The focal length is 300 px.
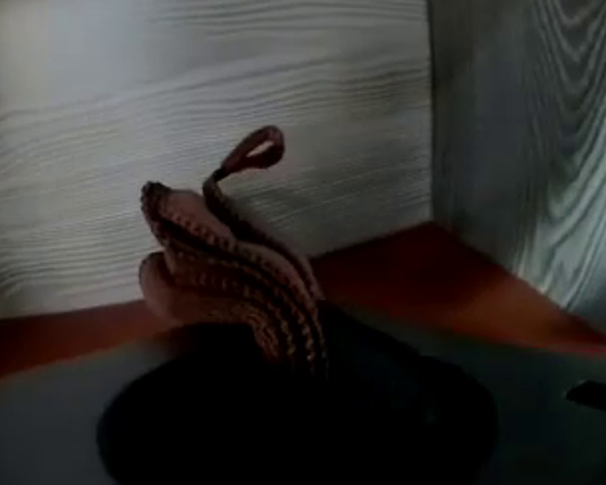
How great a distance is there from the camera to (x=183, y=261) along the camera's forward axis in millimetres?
92

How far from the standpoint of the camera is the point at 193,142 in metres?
0.127

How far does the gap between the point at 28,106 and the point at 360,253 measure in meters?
0.188

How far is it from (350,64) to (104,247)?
157mm

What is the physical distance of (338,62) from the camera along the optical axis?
12.9 centimetres

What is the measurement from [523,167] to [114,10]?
19.9 cm

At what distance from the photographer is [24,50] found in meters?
0.080

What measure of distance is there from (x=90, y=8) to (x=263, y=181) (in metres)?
0.113

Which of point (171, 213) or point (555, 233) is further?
point (555, 233)

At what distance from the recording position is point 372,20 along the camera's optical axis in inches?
4.81

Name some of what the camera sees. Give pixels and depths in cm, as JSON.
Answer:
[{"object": "cloth", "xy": [227, 257], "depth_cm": 8.9}]

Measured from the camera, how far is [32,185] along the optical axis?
0.364ft

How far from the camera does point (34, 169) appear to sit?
0.108 m

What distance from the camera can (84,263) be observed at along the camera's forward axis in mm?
138

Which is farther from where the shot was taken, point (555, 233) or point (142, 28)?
point (555, 233)

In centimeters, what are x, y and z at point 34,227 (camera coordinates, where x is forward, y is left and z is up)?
(12.1, 13.2, -0.1)

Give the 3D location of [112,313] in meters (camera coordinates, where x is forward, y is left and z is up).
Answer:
(0.149, 0.100, -0.042)

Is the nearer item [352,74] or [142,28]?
[142,28]
